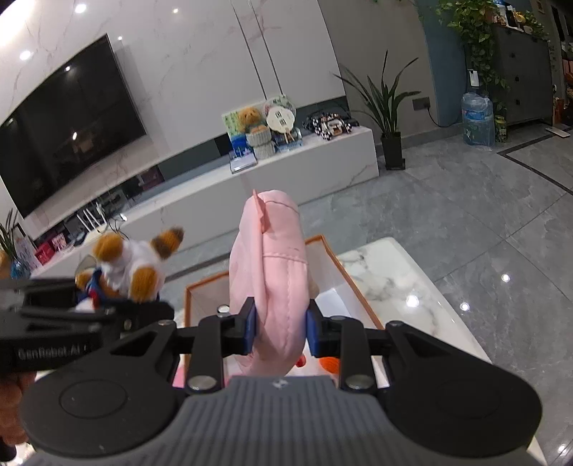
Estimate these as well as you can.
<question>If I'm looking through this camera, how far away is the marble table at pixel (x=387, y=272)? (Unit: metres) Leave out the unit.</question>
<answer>0.440</answer>
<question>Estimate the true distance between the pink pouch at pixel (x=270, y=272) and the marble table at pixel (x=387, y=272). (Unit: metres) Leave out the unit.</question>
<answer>0.364</answer>
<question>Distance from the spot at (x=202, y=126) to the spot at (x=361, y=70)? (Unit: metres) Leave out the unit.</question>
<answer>1.073</answer>
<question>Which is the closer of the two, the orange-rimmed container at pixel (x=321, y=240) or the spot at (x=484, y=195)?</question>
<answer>orange-rimmed container at pixel (x=321, y=240)</answer>
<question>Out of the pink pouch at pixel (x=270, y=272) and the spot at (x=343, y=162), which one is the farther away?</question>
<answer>spot at (x=343, y=162)</answer>
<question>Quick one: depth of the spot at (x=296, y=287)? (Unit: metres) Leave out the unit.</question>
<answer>0.129</answer>
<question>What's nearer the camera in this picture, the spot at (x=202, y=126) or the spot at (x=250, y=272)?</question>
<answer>spot at (x=250, y=272)</answer>
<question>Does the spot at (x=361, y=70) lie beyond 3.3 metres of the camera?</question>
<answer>no</answer>
